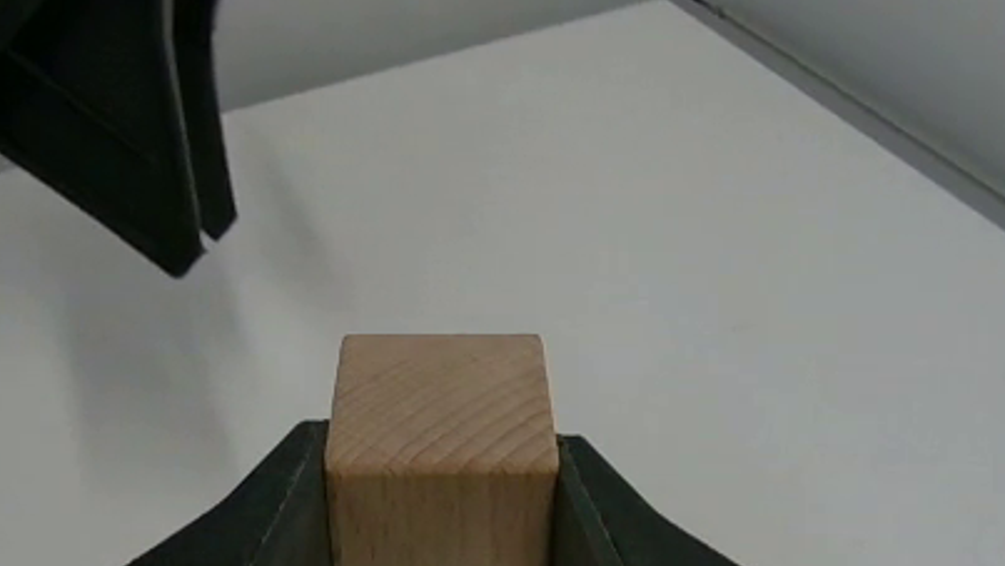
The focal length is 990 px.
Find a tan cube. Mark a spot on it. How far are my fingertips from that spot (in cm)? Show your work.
Where the fingertips would meet: at (438, 469), depth ≈ 14.9 cm
Tan cube: at (442, 432), depth ≈ 12.8 cm
Ahead = object depth − fingertip depth = 12.8 − 14.9 = -2.1 cm
Right of the fingertips ≈ 0.1 cm
Down from the fingertips ≈ -0.8 cm
Total distance = √(ahead² + right² + down²) = √((-2.1)² + 0.1² + (-0.8)²) = 2.2 cm
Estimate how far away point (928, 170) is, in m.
0.631
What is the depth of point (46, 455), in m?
0.454
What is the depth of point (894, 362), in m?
0.477
